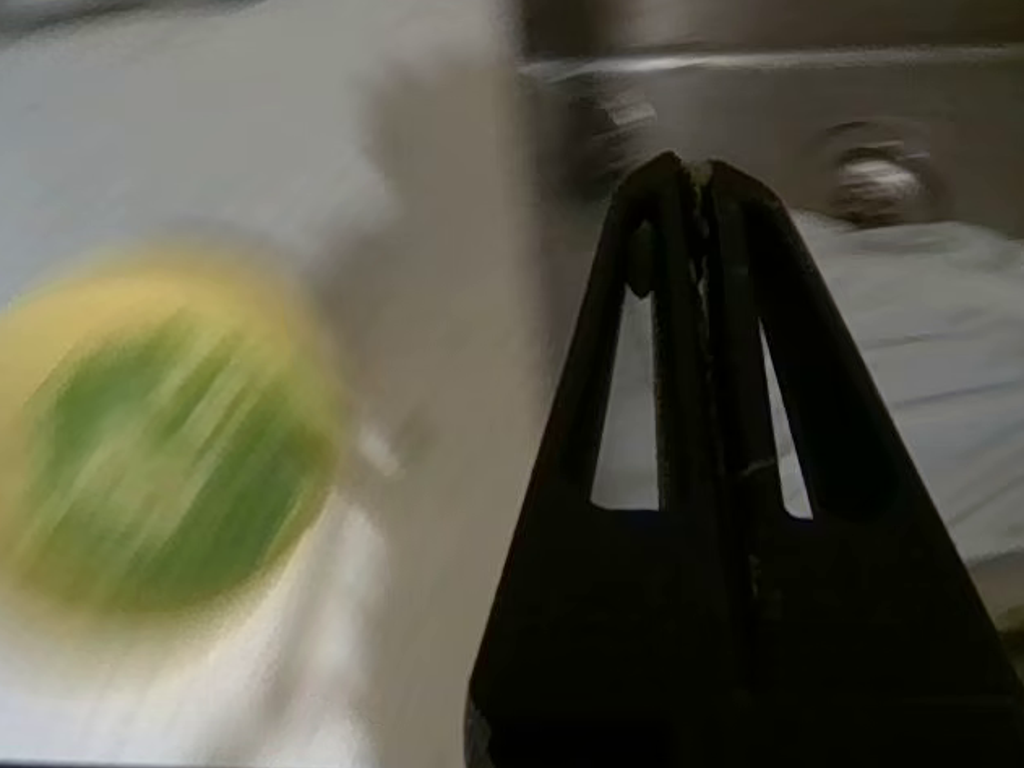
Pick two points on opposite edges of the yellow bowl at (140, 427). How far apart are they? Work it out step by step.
True span ≈ 11.3 cm
Opposite edges: (76, 274), (213, 599)
Apparent span = sqrt((213 - 76)^2 + (599 - 274)^2) = 353 px
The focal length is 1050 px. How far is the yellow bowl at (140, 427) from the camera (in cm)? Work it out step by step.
Distance from the camera = focal length * true span / apparent span = 1050 * 11.3 / 353 = 33.6 cm
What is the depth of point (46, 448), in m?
0.338
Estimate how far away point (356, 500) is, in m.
0.353
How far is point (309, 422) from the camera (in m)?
0.334
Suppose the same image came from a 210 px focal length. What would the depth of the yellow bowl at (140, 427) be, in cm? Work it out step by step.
Distance from the camera = focal length * true span / apparent span = 210 * 11.3 / 353 = 6.7 cm
